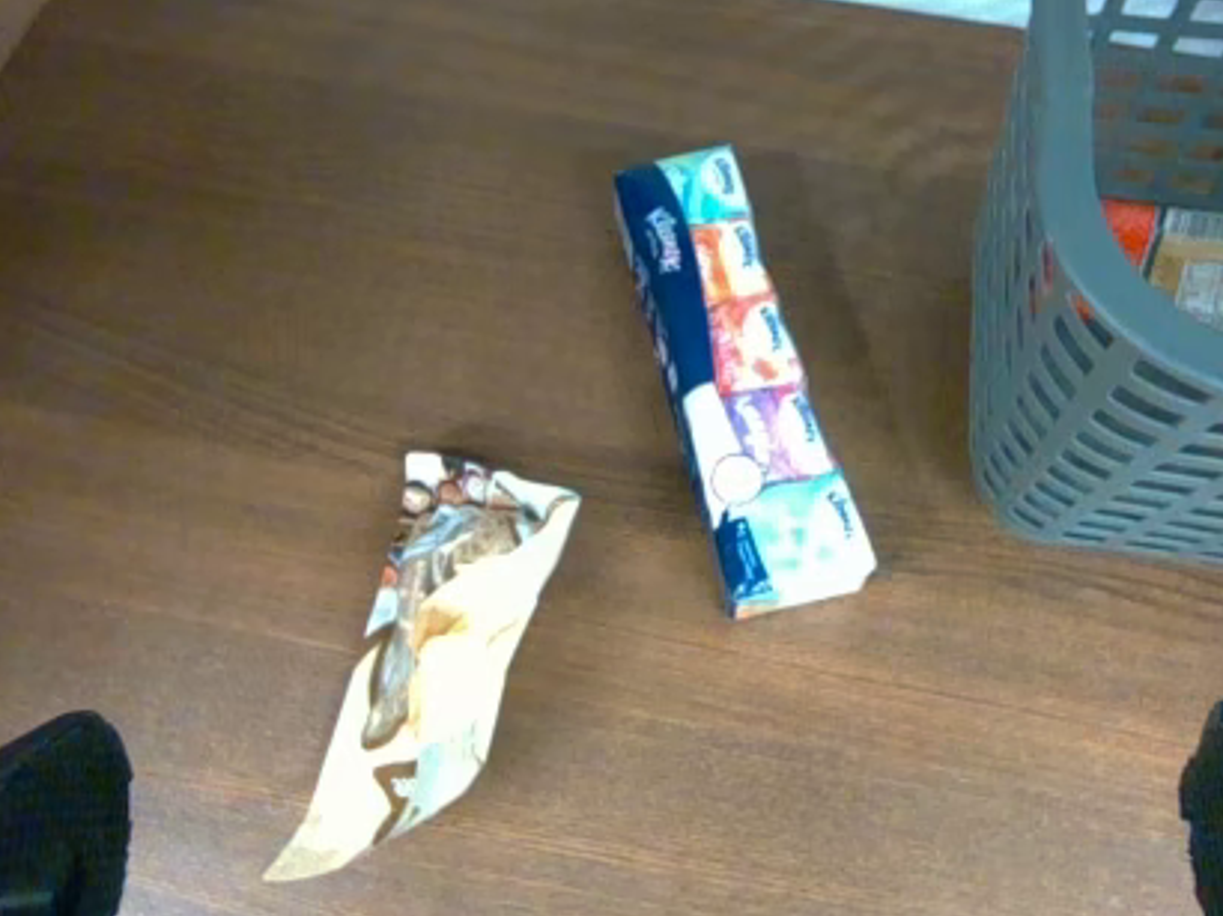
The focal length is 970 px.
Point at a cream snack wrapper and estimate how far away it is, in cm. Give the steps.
Location: (484, 520)
Edge pixels: (368, 848), (495, 472)
Size in pixels = sqrt((495 - 368)^2 + (848 - 472)^2) = 397 px
True size ≈ 18.3 cm
Distance from the camera = focal length * true size / size in pixels = 970 * 18.3 / 397 = 44.7 cm
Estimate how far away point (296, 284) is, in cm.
60.1
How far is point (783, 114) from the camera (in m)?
0.661
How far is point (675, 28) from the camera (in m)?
0.693
